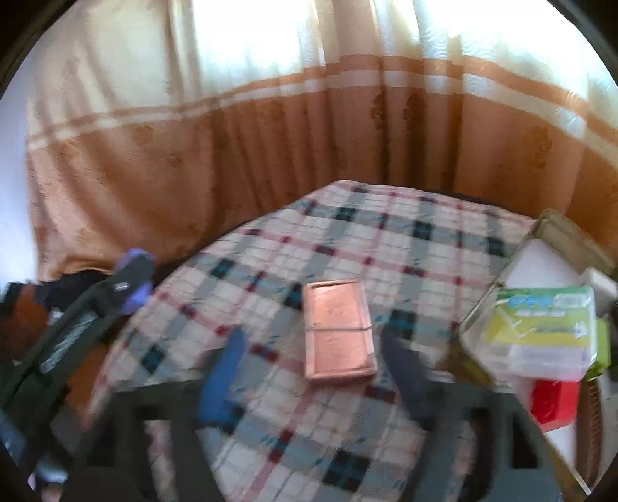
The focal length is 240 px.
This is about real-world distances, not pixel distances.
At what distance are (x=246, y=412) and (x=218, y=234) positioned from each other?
109.8 centimetres

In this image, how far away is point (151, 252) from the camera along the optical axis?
82.8 centimetres

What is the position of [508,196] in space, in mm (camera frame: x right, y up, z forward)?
(350, 125, 299)

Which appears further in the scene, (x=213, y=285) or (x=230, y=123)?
(x=230, y=123)

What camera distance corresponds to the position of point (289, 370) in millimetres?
148

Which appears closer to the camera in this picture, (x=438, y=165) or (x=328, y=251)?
(x=328, y=251)

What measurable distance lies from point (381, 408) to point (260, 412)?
75 millimetres

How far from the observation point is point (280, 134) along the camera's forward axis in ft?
2.161

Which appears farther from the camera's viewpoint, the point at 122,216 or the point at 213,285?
the point at 122,216

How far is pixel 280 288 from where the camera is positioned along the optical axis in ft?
0.643

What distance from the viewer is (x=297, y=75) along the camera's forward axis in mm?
453

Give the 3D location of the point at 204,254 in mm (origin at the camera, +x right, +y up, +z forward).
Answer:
(-115, 13, 237)

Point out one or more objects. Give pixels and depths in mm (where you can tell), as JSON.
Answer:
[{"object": "green label", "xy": [549, 332]}, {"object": "basket", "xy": [556, 228]}, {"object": "red box", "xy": [554, 402]}, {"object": "copper-coloured flat case", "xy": [337, 335], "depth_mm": 144}]

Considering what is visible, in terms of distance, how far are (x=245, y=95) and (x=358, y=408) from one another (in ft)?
2.983

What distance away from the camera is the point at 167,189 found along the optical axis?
80.6 cm

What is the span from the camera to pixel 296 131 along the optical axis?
582mm

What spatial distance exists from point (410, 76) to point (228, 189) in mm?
949

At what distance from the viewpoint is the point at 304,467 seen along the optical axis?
3.94 inches
